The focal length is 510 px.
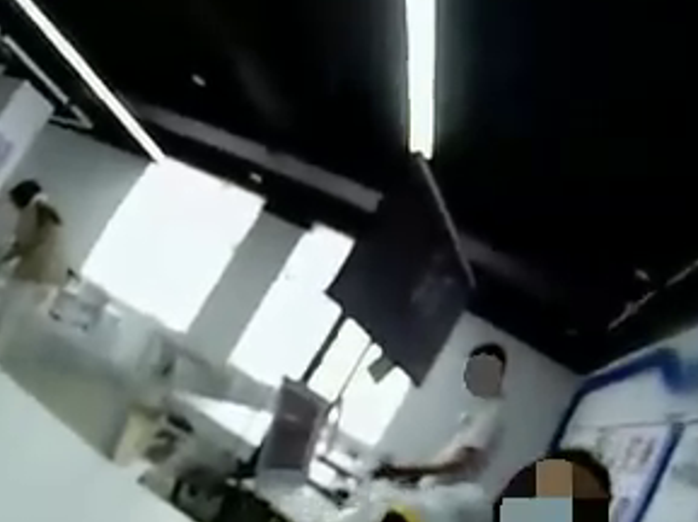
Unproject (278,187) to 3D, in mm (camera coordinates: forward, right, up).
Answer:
(5016, -683, 736)

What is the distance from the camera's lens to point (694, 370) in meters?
2.356

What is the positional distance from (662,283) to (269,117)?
11.324ft

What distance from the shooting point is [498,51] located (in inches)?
95.56

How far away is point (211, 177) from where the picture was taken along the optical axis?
5719 millimetres

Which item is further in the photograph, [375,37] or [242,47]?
[242,47]

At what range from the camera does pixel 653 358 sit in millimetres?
3106

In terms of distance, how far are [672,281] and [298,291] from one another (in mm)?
3530

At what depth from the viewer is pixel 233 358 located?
16.312ft

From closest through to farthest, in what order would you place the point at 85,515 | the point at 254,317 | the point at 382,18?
1. the point at 85,515
2. the point at 382,18
3. the point at 254,317

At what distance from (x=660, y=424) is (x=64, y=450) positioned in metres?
2.878

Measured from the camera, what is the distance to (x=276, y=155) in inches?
186.67

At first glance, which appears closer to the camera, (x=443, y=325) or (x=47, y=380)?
(x=47, y=380)

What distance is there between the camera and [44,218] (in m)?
2.941

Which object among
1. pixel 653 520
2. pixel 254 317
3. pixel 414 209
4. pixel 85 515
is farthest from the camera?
pixel 254 317

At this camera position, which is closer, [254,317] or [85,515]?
[85,515]

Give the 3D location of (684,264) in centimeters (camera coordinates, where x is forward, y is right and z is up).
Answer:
(298.1, 230.2, 6.7)

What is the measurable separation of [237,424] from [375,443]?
2269mm

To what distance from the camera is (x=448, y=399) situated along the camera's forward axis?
457.1cm

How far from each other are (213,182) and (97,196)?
1.417 metres

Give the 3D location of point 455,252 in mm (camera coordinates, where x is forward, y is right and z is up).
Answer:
(1298, 272, 25)

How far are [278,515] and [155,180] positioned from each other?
17.827ft

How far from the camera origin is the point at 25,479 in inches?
23.84
